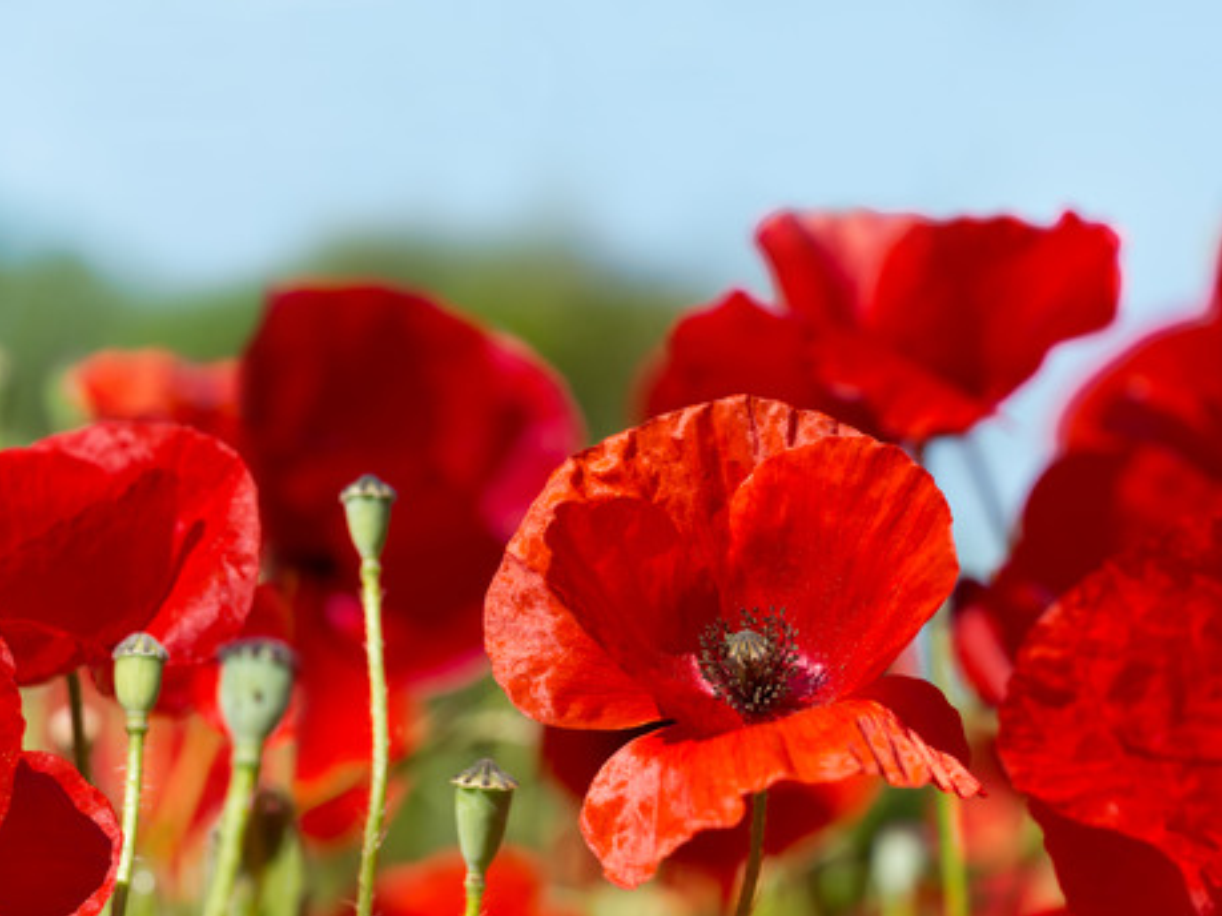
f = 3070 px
bigger in real life the green seed pod seen at (254, 693) or the red petal seen at (741, 768):
red petal
width across the green seed pod seen at (254, 693) (cm):
0.8
sensor-to-red petal seen at (741, 768) distance (cm):
35.2
